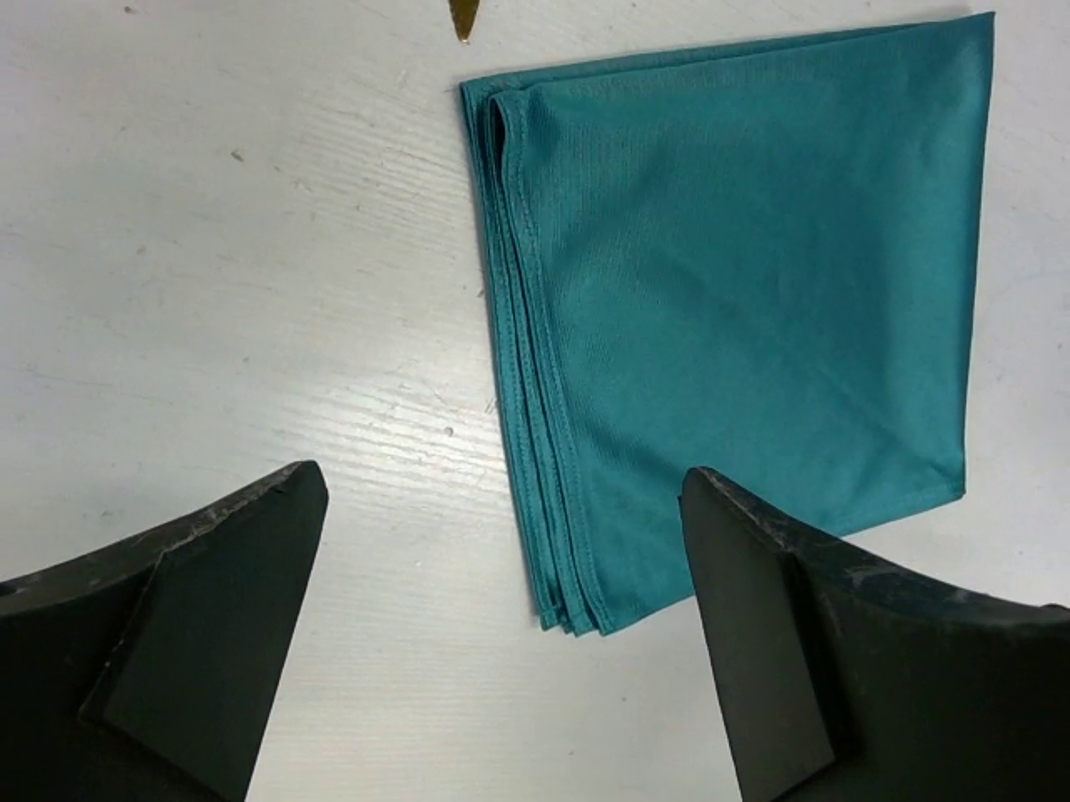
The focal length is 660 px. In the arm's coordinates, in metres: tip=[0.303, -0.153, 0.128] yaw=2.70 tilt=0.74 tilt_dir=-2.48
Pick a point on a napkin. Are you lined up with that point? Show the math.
Napkin: at (736, 301)
Where the gripper would land, going straight down: (398, 386)
Error right in the image ≈ 0.150 m
Error up in the image ≈ 0.028 m
Image right, in the arm's axes = (cos(yaw), sin(yaw)) = (cos(2.70), sin(2.70)) = (-0.904, 0.427)
Image up, in the arm's axes = (-sin(yaw), cos(yaw)) = (-0.427, -0.904)
Move = error right × image right + error up × image up = 0.150 × (-0.904, 0.427) + 0.028 × (-0.427, -0.904) = (-0.148, 0.039) m
New position = tip + move = (0.303, -0.153) + (-0.148, 0.039) = (0.155, -0.114) m
Distance to move = √((-0.148)² + 0.039²) = 0.153 m
Lined up (within 0.02 m)? 0.153 ≥ 0.02, so no
